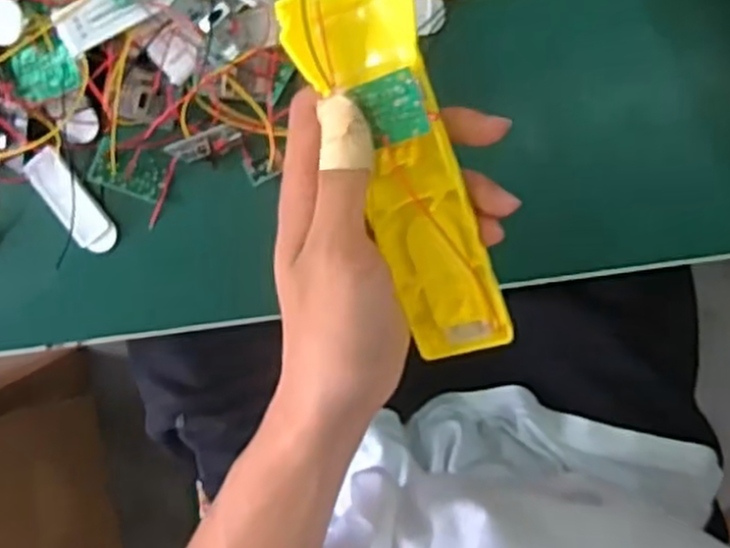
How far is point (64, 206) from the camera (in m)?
0.393
